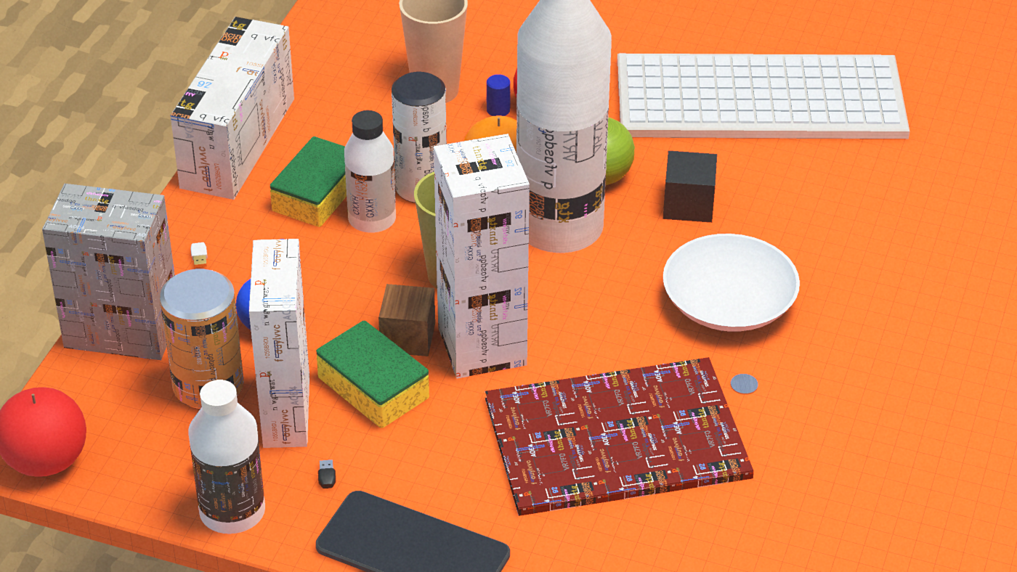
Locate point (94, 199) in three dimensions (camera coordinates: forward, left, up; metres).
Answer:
(2.073, 0.378, 0.079)

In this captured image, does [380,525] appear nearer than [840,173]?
Yes

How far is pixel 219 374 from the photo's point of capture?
81.09 inches

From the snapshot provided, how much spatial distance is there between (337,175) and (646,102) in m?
0.350

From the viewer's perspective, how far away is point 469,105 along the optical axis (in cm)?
241.7

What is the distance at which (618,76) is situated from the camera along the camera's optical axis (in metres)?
2.435

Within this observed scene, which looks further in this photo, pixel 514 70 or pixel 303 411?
pixel 514 70

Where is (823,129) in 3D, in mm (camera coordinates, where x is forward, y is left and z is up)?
(2369, -328, 163)

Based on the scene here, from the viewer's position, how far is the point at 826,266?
223.4 centimetres

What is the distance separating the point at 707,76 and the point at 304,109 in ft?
1.413

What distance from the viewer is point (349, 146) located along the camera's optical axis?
2215 mm

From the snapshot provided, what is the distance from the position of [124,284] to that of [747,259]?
603 millimetres

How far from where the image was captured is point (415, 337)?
2126 mm

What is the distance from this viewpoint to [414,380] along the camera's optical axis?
81.39 inches

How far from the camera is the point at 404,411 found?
2082mm

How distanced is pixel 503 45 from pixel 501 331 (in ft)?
1.658

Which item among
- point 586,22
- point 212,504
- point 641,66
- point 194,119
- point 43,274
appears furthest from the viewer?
point 43,274
